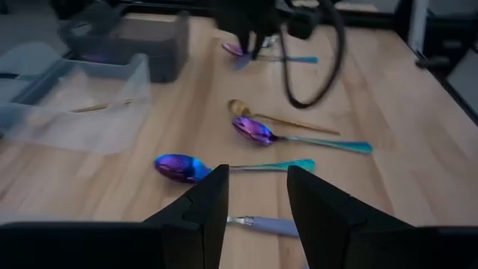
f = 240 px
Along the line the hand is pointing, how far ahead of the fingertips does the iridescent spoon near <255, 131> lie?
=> around 0.222 metres
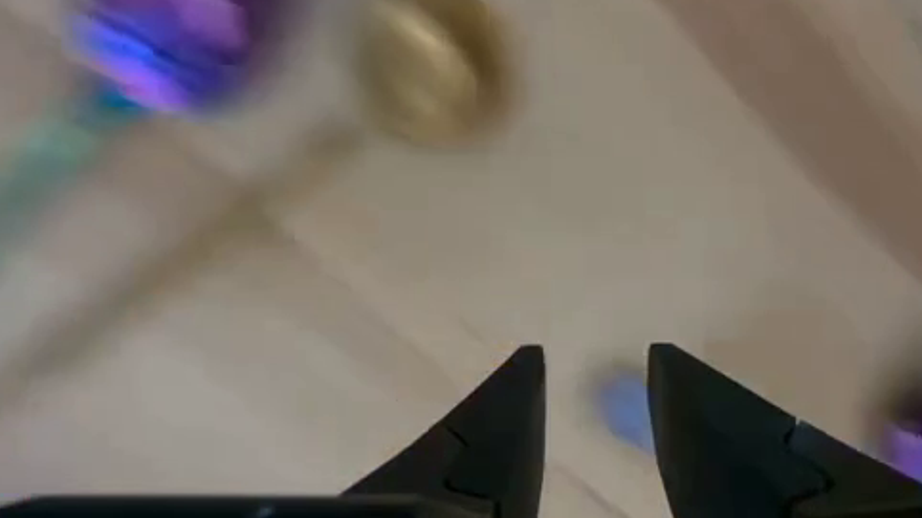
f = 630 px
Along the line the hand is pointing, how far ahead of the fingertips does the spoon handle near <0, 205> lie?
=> around 0.047 metres
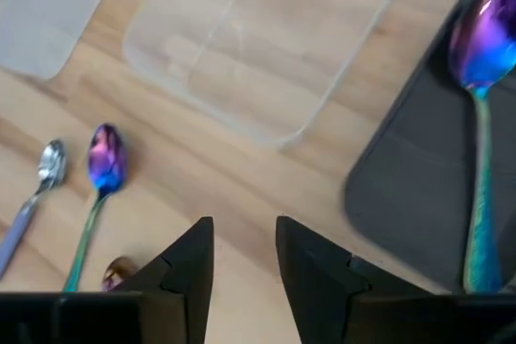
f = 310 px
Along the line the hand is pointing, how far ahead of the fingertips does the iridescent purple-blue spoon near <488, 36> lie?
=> around 0.113 metres
